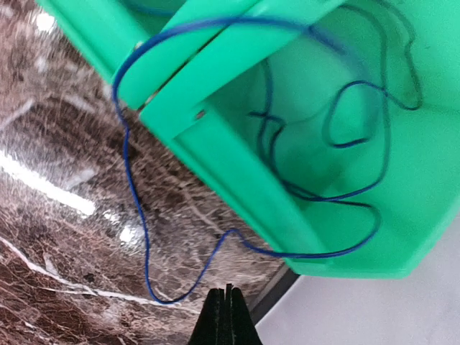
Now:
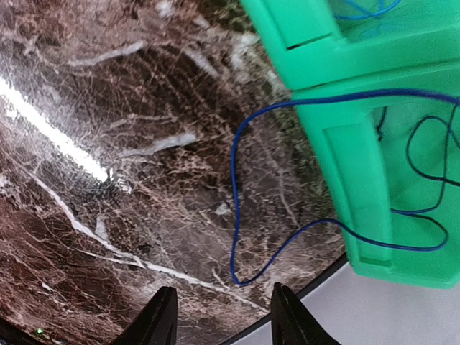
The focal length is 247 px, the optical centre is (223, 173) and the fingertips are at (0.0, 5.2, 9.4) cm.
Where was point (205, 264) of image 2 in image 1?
[146, 284]
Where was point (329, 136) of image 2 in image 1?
[184, 143]
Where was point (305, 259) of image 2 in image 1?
[248, 265]
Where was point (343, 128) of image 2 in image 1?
[188, 131]
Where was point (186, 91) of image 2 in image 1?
[74, 133]
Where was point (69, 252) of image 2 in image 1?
[34, 291]
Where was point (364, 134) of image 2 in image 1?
[210, 131]
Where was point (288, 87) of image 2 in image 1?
[132, 108]
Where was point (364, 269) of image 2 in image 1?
[302, 269]
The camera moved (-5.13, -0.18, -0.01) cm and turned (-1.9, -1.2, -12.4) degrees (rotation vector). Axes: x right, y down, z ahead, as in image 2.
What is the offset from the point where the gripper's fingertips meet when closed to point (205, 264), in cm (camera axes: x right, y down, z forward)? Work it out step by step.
Same point in image 1: (146, 284)
Lens distortion: too large to triangulate
Estimated depth ≈ 15.3 cm
Right of the camera ≈ -1.1 cm
Down from the camera ≈ 5.9 cm
Offset = (right, down, depth) - fingertips = (-1.1, 5.9, 15.3) - (0.0, 5.2, 9.4) = (-1.1, 0.7, 5.9) cm
Between the fingers? no
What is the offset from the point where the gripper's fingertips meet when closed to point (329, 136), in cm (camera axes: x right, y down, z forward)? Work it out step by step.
Same point in image 1: (184, 143)
Lens distortion: small
With the camera's turn undone = (184, 143) rotated by (1.9, 1.2, 12.4) degrees = (197, 128)
Parallax in x = 197 - 329 = -132 px
Pixels from centre = 197 - 223 = -26 px
Depth = (focal length × move right - pixels from centre × move ahead) / parallax = (247 × (-5.13) - (-26) × (-0.01)) / (-132) = (-1267.11 - 0.26) / (-132) = -1267.37 / (-132) = 9.6 cm
Right of the camera ≈ 4.5 cm
Down from the camera ≈ -1.5 cm
Offset = (right, down, depth) - fingertips = (4.5, -1.5, 9.6) - (0.0, 5.2, 9.4) = (4.5, -6.7, 0.2) cm
Between the fingers? no
